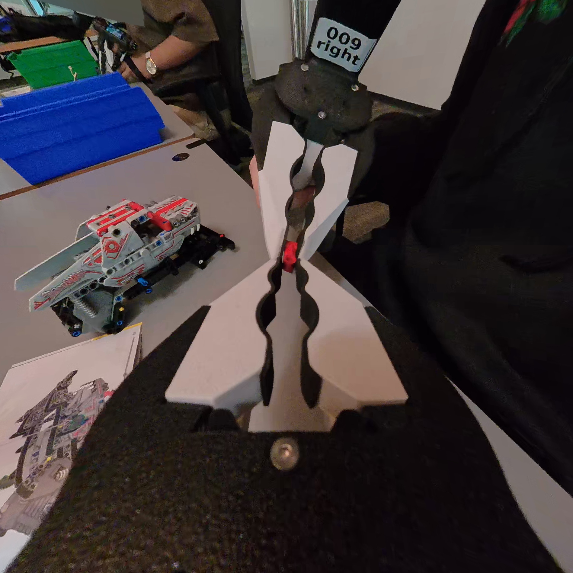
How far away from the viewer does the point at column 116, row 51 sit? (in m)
0.777

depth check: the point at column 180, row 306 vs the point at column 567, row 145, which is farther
point at column 180, row 306

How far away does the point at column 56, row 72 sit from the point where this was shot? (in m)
1.067

